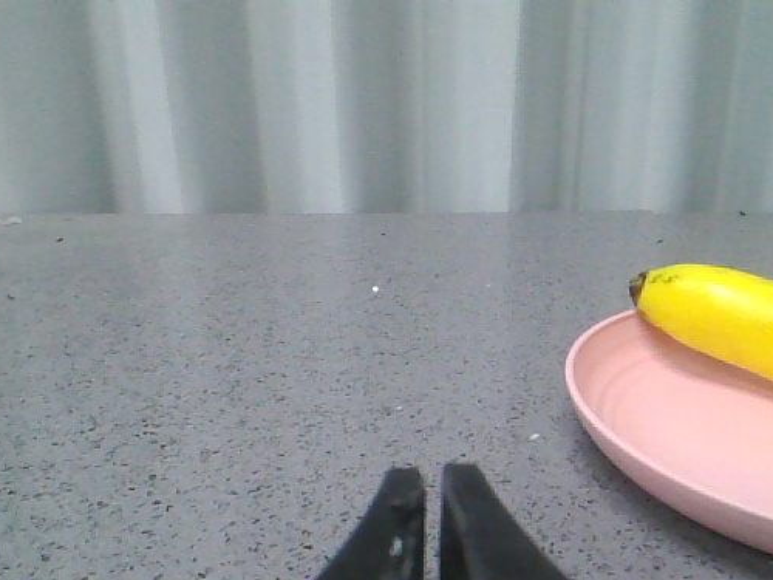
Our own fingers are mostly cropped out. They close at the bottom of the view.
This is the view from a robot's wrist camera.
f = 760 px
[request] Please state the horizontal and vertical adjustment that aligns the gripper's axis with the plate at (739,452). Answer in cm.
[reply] It's 12.4 cm to the right and 7.5 cm down in the gripper's frame.
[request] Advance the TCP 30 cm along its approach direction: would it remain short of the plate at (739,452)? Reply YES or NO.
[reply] NO.
